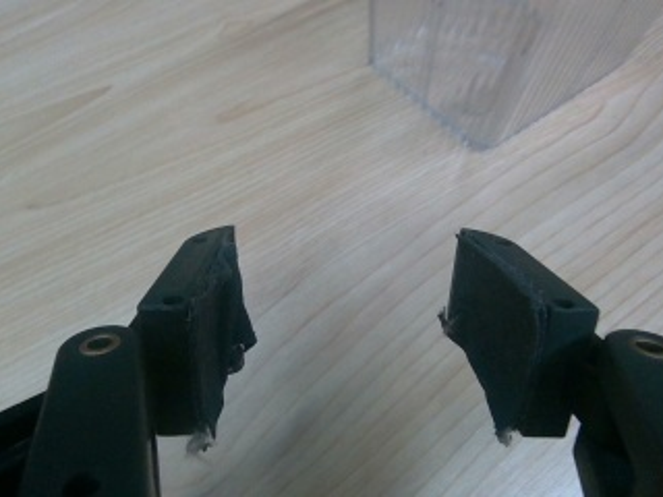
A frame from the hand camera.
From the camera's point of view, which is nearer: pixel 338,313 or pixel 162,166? pixel 338,313
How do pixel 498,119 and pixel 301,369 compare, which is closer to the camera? pixel 301,369
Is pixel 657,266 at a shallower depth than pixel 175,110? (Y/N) Y.
